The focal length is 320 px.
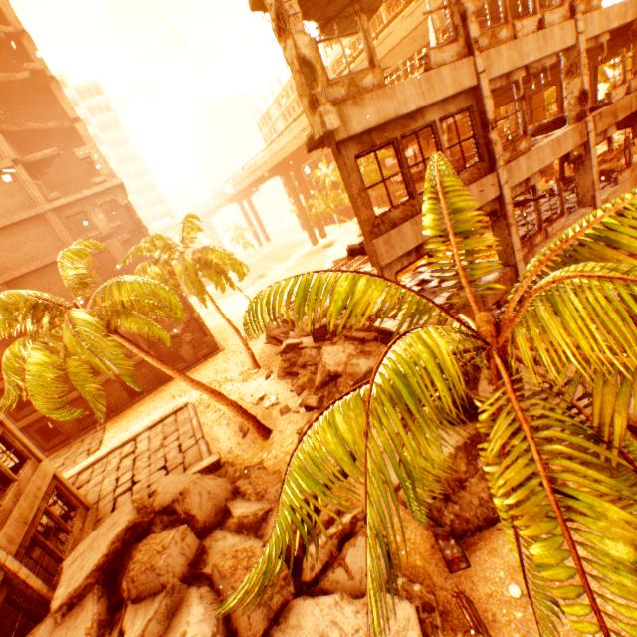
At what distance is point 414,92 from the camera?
7.68 metres

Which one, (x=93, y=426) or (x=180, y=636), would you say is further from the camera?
(x=93, y=426)

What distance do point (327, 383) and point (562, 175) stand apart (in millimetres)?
16570

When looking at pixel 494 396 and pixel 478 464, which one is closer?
pixel 494 396

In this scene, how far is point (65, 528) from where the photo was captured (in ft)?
40.8

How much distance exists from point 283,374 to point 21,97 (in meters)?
30.6

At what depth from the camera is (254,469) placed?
1268cm

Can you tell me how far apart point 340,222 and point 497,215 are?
7089 cm

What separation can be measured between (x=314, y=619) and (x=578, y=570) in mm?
7070

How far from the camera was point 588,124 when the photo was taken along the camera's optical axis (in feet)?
36.2

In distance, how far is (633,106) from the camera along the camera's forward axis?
12328mm

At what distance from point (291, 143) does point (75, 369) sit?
50777mm

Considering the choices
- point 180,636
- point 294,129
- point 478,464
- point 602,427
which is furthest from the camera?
point 294,129

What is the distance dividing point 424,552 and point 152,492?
459 inches

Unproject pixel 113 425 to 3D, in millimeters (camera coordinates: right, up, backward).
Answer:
(-15724, -8225, -24484)

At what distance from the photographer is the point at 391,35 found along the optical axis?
96.0 ft

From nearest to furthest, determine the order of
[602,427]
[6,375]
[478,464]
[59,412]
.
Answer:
[602,427] → [478,464] → [59,412] → [6,375]

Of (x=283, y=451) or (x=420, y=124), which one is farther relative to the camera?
(x=283, y=451)

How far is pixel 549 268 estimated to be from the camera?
304 cm

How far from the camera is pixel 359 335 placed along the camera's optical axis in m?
16.0

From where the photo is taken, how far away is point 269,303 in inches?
140

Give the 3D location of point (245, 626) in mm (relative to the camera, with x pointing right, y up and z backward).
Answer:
(-1516, -6385, -6602)

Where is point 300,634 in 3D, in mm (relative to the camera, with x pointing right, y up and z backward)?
(-386, -6628, -6680)
